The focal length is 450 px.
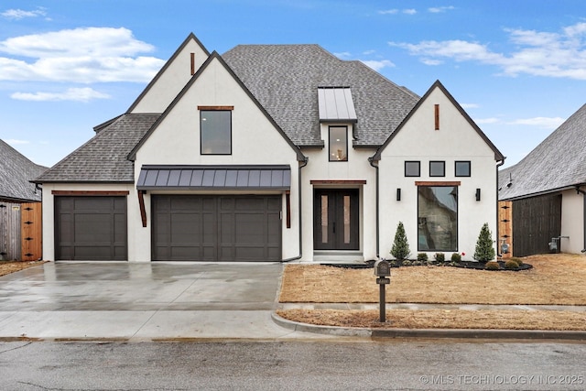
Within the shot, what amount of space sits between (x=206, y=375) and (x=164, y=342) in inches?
70.3

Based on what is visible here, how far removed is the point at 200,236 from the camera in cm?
1730

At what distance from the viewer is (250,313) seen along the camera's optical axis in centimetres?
902

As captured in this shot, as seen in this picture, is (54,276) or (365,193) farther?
(365,193)

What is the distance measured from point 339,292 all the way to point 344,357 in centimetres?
453

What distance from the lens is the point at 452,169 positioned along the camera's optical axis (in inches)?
663

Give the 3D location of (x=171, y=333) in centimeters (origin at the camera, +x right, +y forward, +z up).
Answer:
(-207, 766, -236)

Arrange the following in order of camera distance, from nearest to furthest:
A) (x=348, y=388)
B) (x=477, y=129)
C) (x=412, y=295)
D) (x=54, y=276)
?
(x=348, y=388) → (x=412, y=295) → (x=54, y=276) → (x=477, y=129)

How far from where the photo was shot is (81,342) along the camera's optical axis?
725cm

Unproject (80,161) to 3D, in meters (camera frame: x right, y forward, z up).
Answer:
(-8.44, 17.75, 1.34)

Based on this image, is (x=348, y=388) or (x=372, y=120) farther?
(x=372, y=120)

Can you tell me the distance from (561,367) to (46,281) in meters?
12.6

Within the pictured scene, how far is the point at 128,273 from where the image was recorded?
14430mm

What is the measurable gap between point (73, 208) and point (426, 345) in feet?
48.9

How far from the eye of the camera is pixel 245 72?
861 inches

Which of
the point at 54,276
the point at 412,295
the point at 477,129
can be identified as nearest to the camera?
the point at 412,295

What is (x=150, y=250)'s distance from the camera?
56.4 feet

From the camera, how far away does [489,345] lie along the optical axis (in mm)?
7082

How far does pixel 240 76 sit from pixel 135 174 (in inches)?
297

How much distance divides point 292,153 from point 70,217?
8.96 meters

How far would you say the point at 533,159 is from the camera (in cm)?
2814

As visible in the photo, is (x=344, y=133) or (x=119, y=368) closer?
(x=119, y=368)

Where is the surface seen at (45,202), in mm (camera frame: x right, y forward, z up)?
(-9495, 17172, -281)
